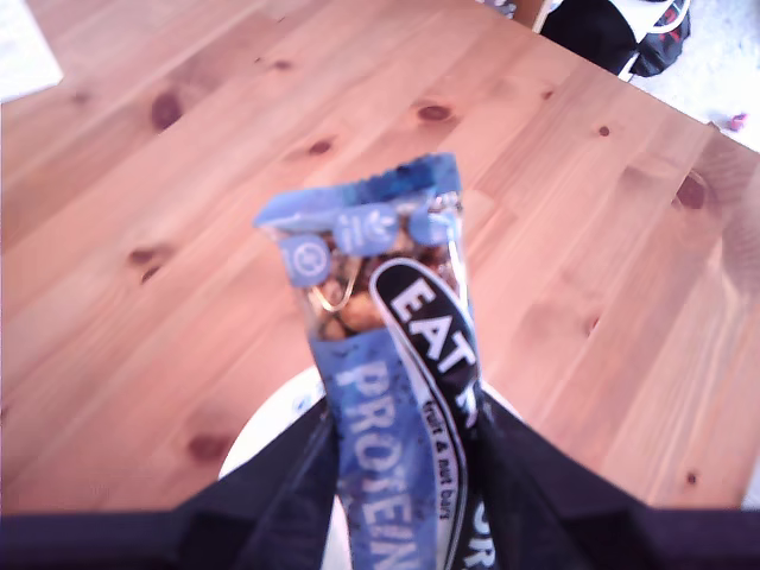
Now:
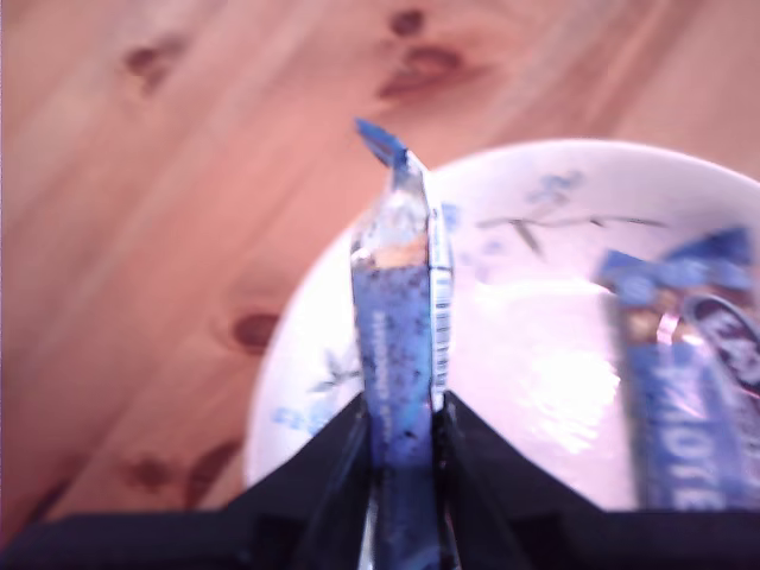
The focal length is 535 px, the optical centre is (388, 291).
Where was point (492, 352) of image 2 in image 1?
hidden
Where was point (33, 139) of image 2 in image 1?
[46, 303]
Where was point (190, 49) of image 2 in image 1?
[171, 256]
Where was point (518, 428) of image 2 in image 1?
hidden
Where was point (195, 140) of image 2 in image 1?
[170, 318]
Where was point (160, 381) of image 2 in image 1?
[134, 481]
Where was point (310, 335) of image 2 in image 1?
[246, 454]
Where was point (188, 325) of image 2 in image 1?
[156, 443]
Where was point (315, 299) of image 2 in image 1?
[252, 433]
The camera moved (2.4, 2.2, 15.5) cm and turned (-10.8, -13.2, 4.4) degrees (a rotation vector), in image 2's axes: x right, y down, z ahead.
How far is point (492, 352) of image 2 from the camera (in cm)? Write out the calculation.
Same point in image 1: hidden, so can't triangulate
Estimated depth: about 18.5 cm
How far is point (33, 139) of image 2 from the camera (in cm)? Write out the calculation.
Same point in image 1: (46, 303)
Lens distortion: small
With the camera's turn undone = (46, 303) rotated by (10.8, 13.2, -4.4) degrees = (196, 225)
Shift in x = 196 - 33 = 163 px
Pixels from centre = 196 - 388 = -192 px
Depth = (focal length * move right - pixels from centre * move ahead) / shift = (535 * 2.4 - (-192) * 15.5) / 163 = (1284 - (-2976)) / 163 = 4260 / 163 = 26.1 cm
